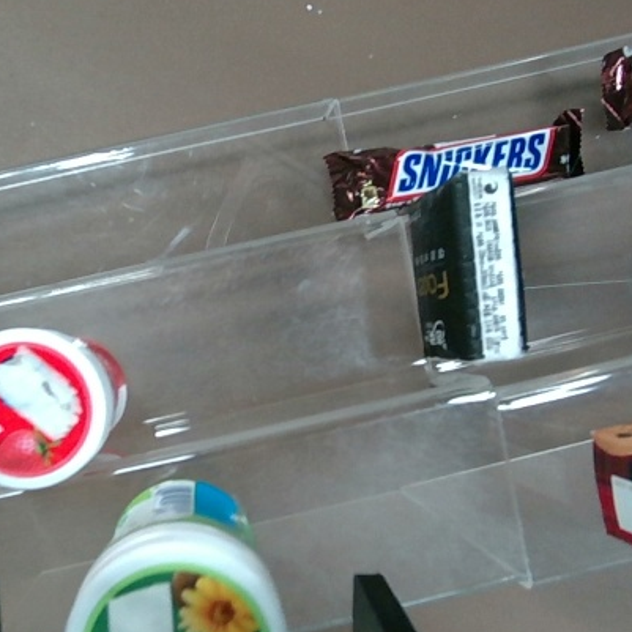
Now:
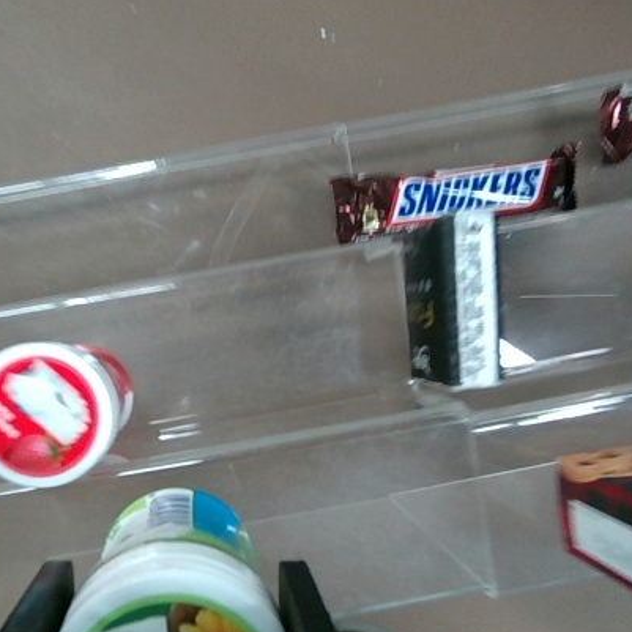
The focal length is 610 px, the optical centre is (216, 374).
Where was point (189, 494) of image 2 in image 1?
[192, 484]
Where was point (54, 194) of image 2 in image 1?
[34, 183]
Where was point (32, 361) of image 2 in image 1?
[15, 348]
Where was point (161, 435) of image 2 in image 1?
[158, 432]
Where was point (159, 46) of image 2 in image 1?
[139, 25]
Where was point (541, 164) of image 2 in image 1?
[545, 131]
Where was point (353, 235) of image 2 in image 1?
[352, 213]
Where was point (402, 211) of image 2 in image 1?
[403, 186]
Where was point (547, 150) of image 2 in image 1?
[549, 119]
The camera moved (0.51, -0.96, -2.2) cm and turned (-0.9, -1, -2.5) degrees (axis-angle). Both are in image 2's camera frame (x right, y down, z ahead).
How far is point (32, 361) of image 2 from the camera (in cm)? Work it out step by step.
In image 1: (15, 348)
Lens distortion: small
With the camera's turn undone = (15, 348) rotated by (0.9, 1, 2.5) degrees = (28, 330)
Disparity in y = 330 − 361 = -31 px
Pixels from centre = 330 − 374 = -44 px
Depth = (focal length × move down − pixels from centre × move ahead) ÷ disparity = (610 × (-0.96) − (-44) × (-2.2)) ÷ (-31) = (-585.6 − 96.8) ÷ (-31) = -682.4 ÷ (-31) = 22.0 cm
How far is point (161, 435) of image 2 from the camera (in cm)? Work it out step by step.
In image 1: (158, 432)
Lens distortion: small
With the camera's turn undone = (158, 432) rotated by (0.9, 1, 2.5) degrees = (167, 420)
Disparity in y = 420 − 435 = -15 px
Pixels from centre = 420 − 374 = 46 px
Depth = (focal length × move down − pixels from centre × move ahead) ÷ disparity = (610 × (-0.96) − 46 × (-2.2)) ÷ (-15) = (-585.6 − (-101.2)) ÷ (-15) = -484.4 ÷ (-15) = 32.3 cm
